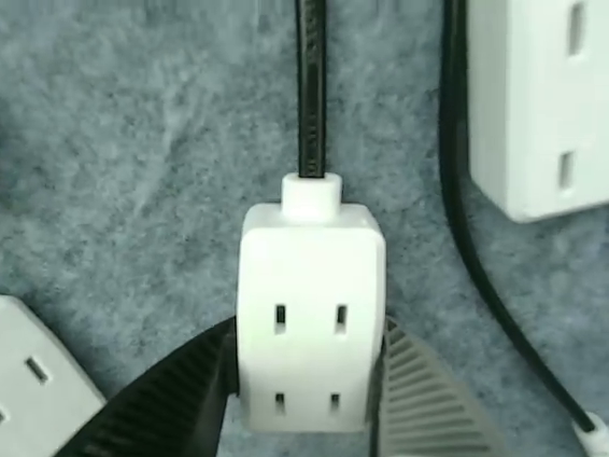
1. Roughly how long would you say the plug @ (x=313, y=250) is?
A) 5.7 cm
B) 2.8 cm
A)
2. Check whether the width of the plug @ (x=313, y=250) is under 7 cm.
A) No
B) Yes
B)
